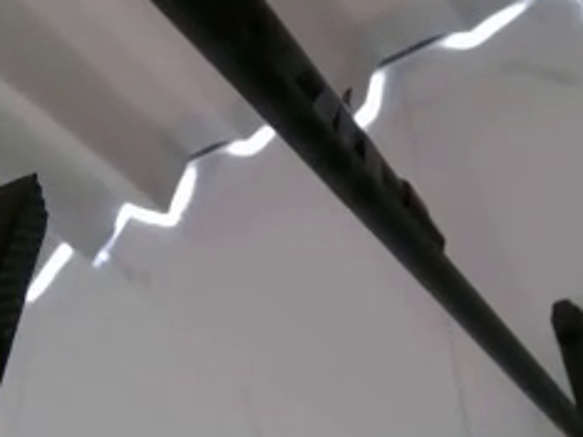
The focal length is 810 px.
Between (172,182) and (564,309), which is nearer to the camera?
(564,309)

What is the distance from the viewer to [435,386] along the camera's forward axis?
98.0 cm

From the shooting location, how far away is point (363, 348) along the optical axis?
1066 mm

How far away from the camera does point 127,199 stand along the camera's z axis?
1454 millimetres

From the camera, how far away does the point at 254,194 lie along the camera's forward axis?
134.5 cm

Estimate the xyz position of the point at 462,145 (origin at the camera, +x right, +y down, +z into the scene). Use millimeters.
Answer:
(245, -105, 1161)

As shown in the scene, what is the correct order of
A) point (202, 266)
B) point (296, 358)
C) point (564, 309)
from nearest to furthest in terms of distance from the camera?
point (564, 309) < point (296, 358) < point (202, 266)

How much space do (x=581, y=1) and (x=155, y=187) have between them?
75.6 centimetres

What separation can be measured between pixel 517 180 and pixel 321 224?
302 millimetres

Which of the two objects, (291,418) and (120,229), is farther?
(120,229)

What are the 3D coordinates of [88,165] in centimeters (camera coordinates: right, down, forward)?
(-34.7, -9.0, 136.8)

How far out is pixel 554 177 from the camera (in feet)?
3.44

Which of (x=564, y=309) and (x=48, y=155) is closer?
(x=564, y=309)

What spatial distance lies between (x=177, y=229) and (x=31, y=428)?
41.3 centimetres

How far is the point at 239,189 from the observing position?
1373 mm

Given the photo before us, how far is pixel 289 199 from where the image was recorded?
1294 mm

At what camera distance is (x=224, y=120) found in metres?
1.40

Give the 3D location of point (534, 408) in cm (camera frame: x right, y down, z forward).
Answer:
(27.1, 21.2, 89.8)

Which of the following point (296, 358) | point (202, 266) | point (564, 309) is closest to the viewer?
point (564, 309)

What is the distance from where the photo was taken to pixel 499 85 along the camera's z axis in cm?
118.5

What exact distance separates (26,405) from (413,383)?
719 mm

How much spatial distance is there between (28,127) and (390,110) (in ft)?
1.92

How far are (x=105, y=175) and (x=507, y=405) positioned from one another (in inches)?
31.08
